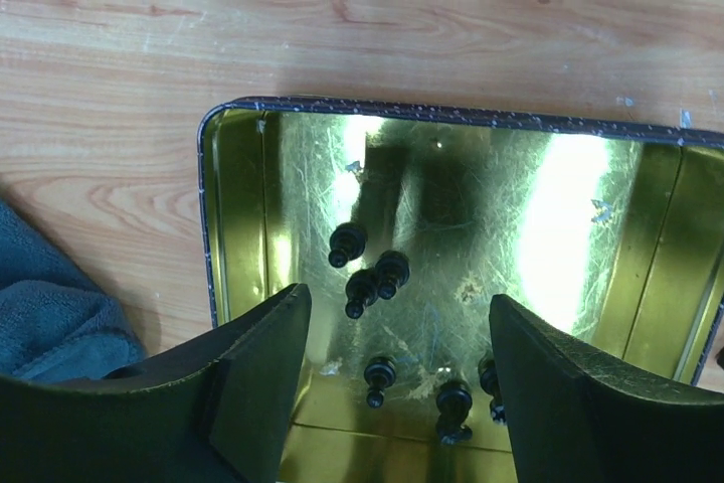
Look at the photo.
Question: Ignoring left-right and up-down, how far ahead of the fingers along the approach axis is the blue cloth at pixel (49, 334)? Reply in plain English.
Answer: 1.1cm from the fingertips.

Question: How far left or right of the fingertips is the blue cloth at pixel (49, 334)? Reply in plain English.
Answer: 16.1cm left to line up with the blue cloth at pixel (49, 334).

